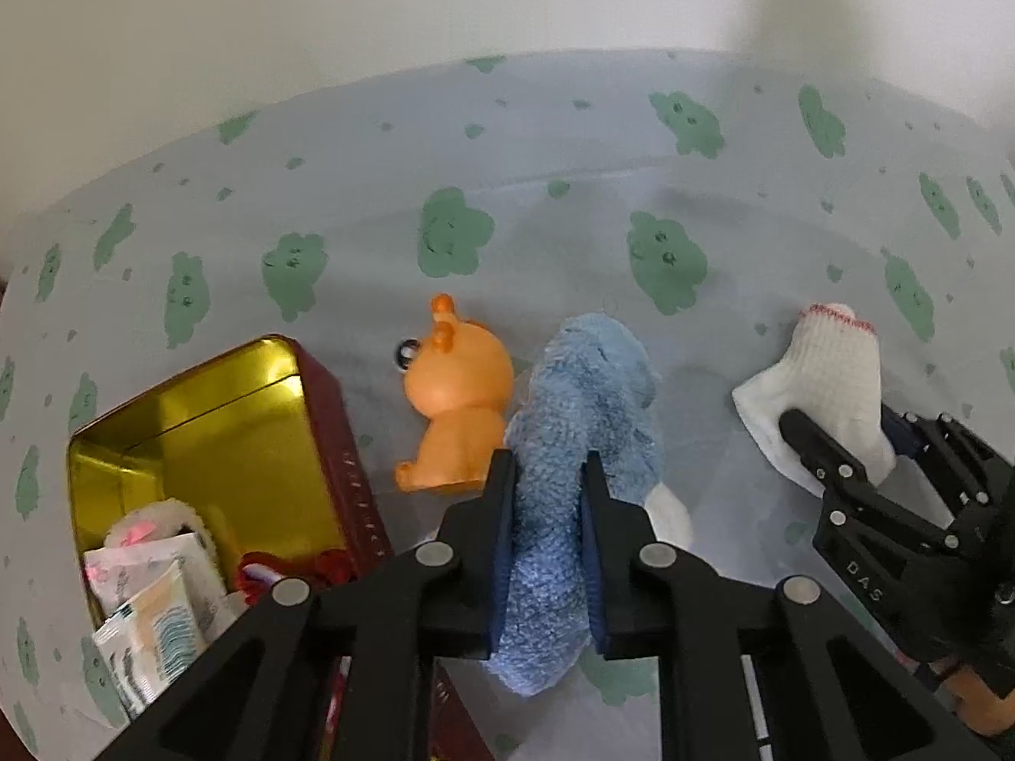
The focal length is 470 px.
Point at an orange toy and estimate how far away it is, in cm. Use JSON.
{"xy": [461, 398], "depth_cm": 18.3}
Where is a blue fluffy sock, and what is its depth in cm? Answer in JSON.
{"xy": [580, 414], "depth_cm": 12.6}
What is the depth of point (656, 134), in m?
0.29
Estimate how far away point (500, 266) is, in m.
0.25
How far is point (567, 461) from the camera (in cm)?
11.7
